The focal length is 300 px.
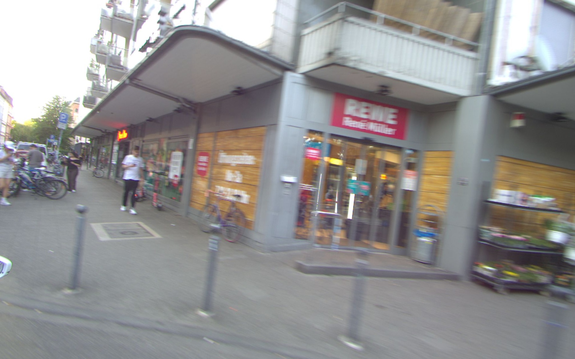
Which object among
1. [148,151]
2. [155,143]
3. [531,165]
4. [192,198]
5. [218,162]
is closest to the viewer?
[531,165]

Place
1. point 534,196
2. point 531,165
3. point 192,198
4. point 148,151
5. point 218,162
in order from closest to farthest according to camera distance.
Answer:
point 534,196 < point 531,165 < point 218,162 < point 192,198 < point 148,151

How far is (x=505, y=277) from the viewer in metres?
5.14

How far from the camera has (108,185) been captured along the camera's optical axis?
16.8m

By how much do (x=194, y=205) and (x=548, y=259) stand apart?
8410 mm

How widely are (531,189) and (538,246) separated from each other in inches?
55.6

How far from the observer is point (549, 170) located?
20.2 feet

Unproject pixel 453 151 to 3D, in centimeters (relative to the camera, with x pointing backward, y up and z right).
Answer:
(-609, 72, 339)

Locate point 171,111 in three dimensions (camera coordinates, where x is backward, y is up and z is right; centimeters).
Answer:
(-1102, 273, -438)

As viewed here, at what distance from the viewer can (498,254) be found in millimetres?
5838

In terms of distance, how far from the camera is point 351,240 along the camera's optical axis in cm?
755

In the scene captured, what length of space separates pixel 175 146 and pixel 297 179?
6.34m

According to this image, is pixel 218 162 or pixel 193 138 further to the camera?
pixel 193 138

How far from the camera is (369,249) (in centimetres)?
654

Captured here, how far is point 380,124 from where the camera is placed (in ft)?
20.7

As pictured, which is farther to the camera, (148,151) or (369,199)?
(148,151)

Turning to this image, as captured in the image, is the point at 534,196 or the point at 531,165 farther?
the point at 531,165

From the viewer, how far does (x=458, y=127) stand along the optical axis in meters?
5.99

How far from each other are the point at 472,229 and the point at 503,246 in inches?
21.5

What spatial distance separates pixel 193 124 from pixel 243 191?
3.67 meters

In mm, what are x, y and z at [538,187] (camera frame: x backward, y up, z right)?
(-6075, -3, 5125)

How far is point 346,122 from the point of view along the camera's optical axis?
20.0ft

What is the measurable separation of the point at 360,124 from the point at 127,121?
14034 mm
